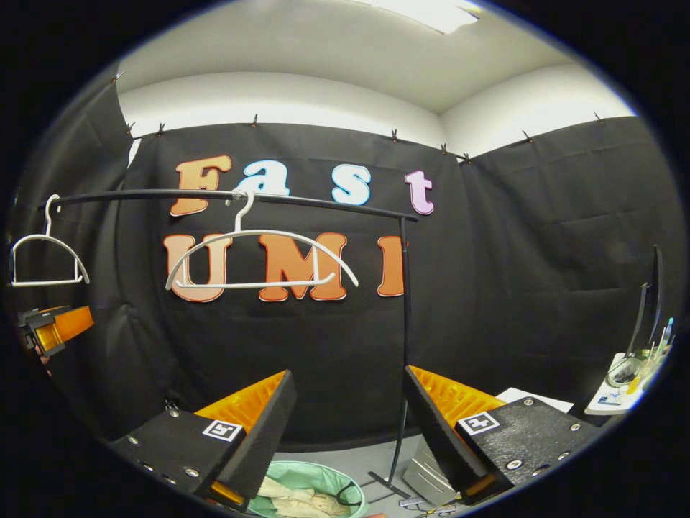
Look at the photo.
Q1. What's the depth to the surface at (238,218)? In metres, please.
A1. 0.390

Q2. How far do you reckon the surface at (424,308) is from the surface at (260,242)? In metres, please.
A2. 0.933

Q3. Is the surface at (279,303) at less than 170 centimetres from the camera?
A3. Yes.

